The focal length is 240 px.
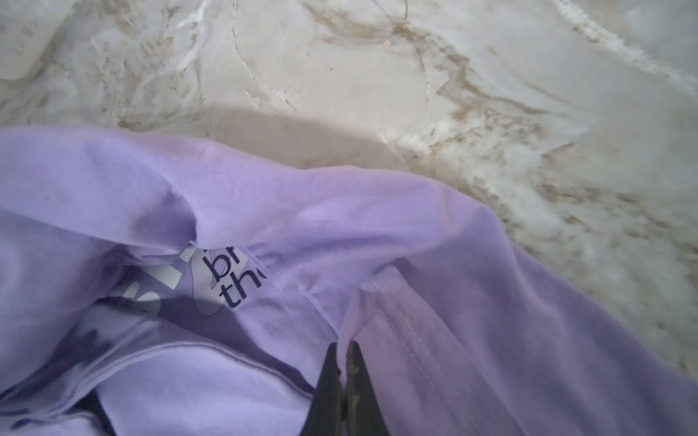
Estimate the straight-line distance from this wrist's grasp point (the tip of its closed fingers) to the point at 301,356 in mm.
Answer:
36

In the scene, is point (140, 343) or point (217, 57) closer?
point (140, 343)

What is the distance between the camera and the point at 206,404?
121 mm

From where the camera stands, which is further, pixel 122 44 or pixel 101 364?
pixel 122 44

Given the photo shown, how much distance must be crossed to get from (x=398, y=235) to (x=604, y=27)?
0.172 metres

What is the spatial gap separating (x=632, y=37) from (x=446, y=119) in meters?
0.112

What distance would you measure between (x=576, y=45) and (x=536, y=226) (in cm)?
10.9

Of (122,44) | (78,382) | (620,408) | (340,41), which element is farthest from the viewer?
(122,44)

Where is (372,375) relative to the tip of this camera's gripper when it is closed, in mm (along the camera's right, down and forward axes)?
(14, 13, 10)

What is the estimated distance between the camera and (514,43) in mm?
152

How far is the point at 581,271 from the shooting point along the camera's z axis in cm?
11.5

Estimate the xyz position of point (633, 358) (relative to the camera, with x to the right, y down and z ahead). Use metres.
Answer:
(0.118, 0.054, 0.100)

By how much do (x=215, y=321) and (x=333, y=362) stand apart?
8.9cm

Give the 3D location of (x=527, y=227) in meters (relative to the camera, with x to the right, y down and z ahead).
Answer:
(0.093, 0.006, 0.124)

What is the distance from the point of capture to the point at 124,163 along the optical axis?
0.111 meters

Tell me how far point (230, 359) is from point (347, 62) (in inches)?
7.25

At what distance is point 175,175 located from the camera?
4.42 inches

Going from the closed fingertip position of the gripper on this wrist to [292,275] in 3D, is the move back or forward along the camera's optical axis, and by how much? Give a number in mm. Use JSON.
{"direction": "forward", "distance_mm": 35}

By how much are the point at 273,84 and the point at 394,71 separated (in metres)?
0.086

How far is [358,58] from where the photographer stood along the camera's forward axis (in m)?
0.170

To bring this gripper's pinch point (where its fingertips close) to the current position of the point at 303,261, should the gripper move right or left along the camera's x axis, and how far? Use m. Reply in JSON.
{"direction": "left", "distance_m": 0.020}

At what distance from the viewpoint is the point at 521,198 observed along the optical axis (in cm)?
12.8

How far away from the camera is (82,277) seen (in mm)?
127

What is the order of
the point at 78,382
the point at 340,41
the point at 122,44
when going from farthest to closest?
1. the point at 122,44
2. the point at 340,41
3. the point at 78,382

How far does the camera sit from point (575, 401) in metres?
0.100

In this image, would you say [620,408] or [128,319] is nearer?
[620,408]

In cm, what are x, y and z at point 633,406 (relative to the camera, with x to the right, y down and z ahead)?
(11.5, 7.1, 9.8)
